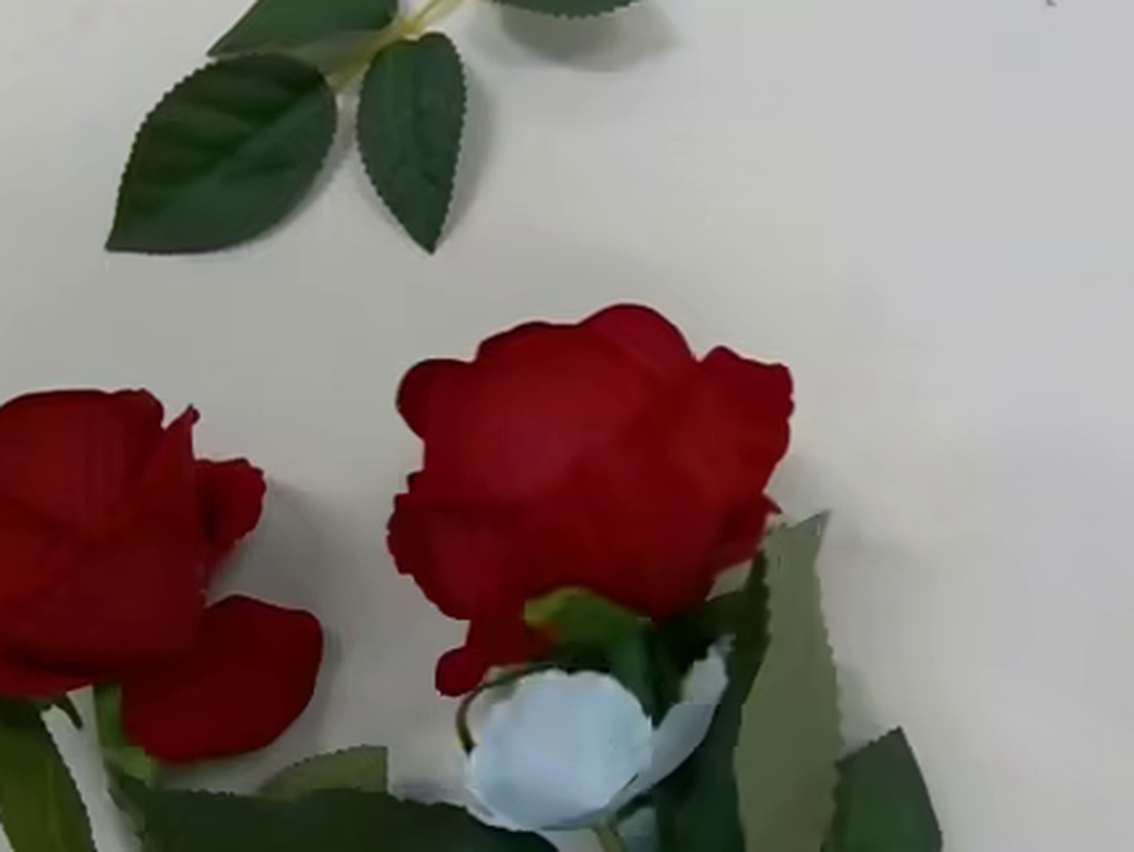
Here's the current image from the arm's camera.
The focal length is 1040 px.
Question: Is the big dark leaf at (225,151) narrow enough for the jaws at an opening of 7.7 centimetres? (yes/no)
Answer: yes

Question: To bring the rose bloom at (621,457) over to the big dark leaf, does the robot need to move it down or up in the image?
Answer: up

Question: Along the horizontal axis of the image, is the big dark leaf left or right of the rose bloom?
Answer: left

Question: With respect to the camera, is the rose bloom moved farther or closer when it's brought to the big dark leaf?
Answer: farther

